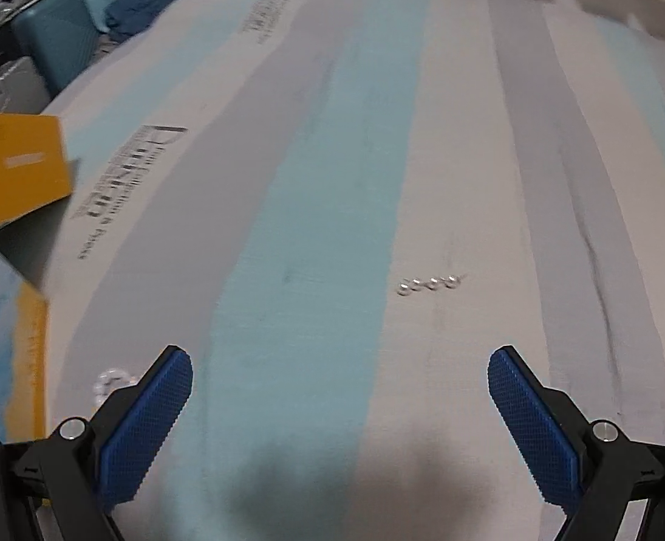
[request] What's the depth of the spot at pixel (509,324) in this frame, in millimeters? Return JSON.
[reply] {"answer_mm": 295}
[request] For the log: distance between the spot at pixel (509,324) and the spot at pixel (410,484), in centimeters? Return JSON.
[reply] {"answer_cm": 15.7}
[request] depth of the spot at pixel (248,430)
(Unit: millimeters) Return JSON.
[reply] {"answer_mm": 264}
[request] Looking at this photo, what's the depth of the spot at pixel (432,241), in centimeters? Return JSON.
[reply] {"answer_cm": 35.5}
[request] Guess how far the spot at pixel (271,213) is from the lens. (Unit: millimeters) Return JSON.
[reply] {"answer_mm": 391}
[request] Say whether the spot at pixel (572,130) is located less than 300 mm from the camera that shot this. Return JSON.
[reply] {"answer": false}
